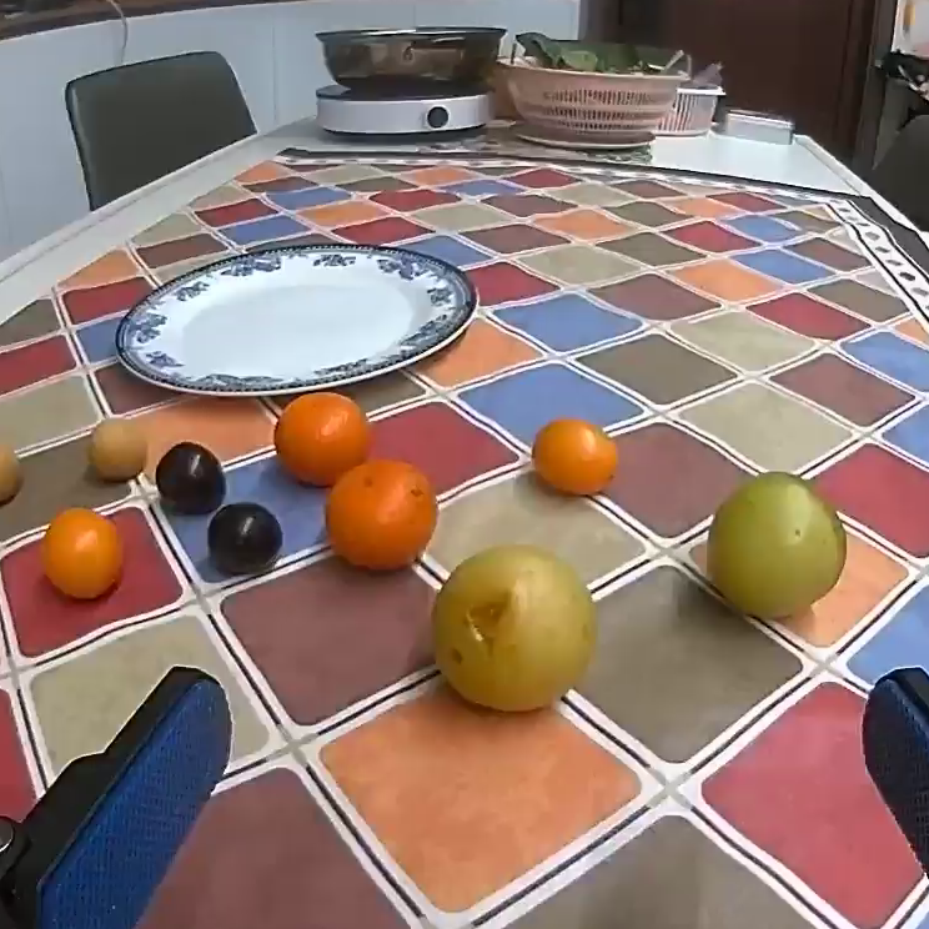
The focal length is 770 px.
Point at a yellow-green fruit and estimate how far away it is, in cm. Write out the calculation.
Position in the image: (511, 613)
Edge pixels: (513, 546), (513, 711)
Size in the image = 711 - 546 = 165 px
Physical size: about 4.6 cm
Depth = focal length * physical size / size in the image = 770 * 4.6 / 165 = 21.5 cm
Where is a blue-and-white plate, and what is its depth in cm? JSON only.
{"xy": [275, 321], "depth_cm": 43.6}
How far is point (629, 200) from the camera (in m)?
0.717
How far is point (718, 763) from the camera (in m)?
0.205
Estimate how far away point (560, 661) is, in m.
0.202
